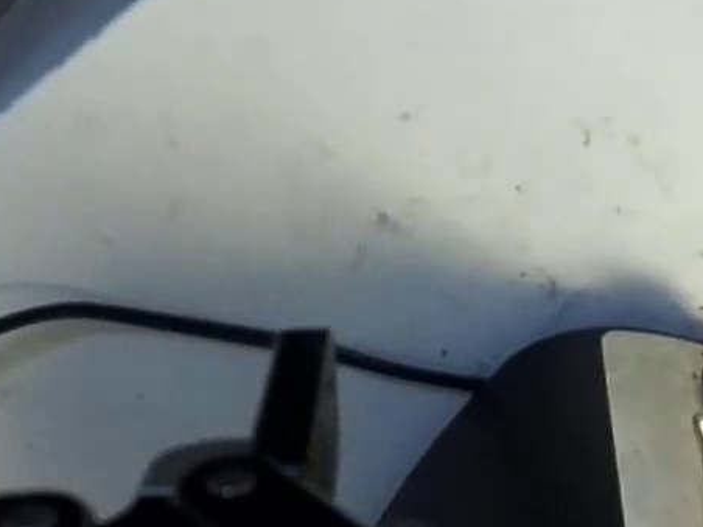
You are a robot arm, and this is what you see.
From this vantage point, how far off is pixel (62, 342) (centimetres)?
Approx. 48.0 centimetres

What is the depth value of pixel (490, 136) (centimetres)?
Approx. 39.5 centimetres

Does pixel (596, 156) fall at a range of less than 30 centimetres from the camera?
Nope

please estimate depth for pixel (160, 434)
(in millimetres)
Approx. 511 millimetres

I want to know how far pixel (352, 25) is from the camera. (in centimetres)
Approx. 37.3 centimetres

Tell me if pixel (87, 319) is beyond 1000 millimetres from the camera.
Nope

